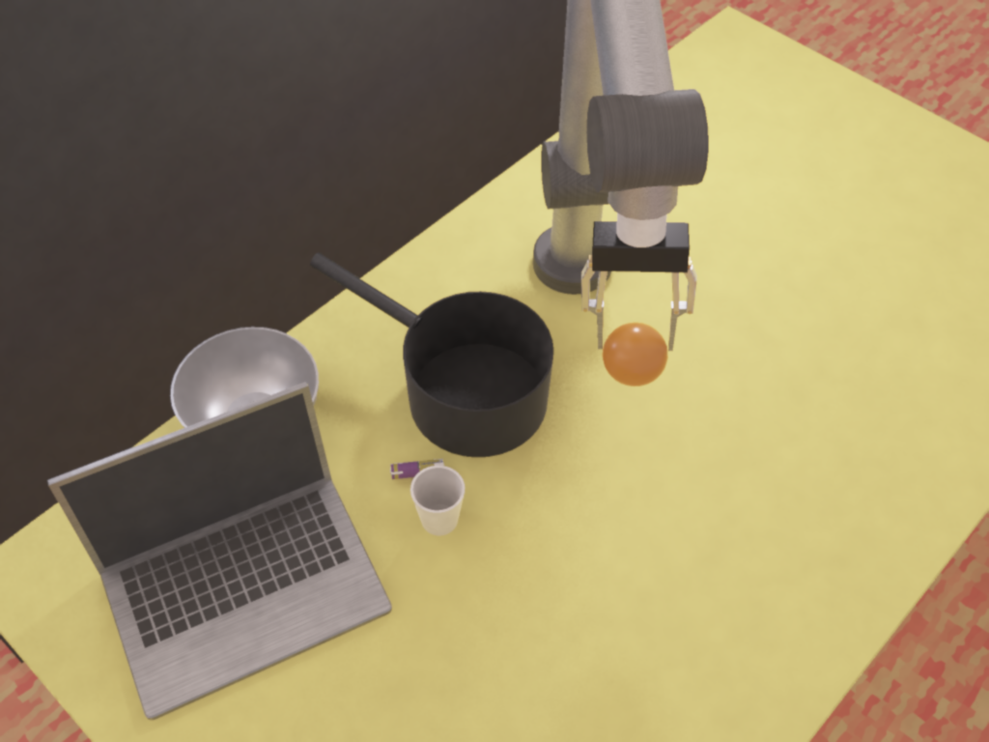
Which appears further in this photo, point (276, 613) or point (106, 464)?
point (276, 613)

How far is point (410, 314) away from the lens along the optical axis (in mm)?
1503

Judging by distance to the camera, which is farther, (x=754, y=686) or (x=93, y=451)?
(x=93, y=451)

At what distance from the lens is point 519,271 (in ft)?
5.592

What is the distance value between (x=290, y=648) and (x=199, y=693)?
0.114m

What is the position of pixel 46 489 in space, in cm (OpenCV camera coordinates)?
(-75.9, 20.1, 189.2)

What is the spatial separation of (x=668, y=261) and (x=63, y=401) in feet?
3.573

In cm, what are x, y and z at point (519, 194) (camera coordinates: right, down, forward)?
(4.0, -28.5, 180.3)

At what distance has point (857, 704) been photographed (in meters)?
2.096

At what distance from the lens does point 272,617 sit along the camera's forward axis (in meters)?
1.355

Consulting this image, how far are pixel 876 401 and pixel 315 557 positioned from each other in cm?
80.3

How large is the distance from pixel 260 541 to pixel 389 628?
0.203m

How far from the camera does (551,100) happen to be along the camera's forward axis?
7.888 feet

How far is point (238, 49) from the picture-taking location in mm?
1646

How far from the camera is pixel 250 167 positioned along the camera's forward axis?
181.3cm

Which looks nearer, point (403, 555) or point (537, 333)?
point (403, 555)

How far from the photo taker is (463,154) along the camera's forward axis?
7.429ft
